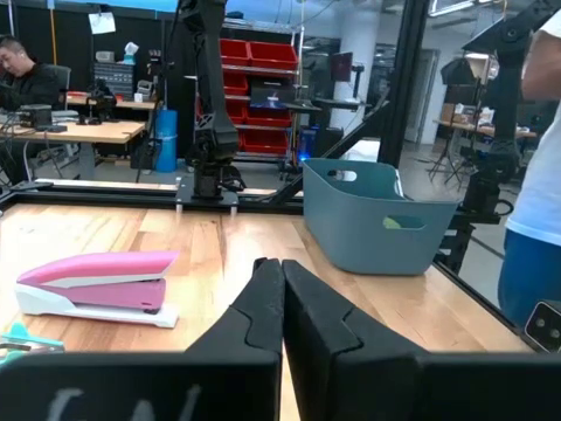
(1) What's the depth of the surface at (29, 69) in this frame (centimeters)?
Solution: 251.8 centimeters
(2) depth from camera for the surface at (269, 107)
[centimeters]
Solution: 434.2 centimeters
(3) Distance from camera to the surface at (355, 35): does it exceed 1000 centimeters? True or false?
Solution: false
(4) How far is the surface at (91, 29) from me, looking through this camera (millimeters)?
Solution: 4248 millimeters
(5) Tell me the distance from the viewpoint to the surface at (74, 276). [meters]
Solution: 0.368 meters
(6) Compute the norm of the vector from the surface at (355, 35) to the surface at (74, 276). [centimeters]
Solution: 470.9 centimeters
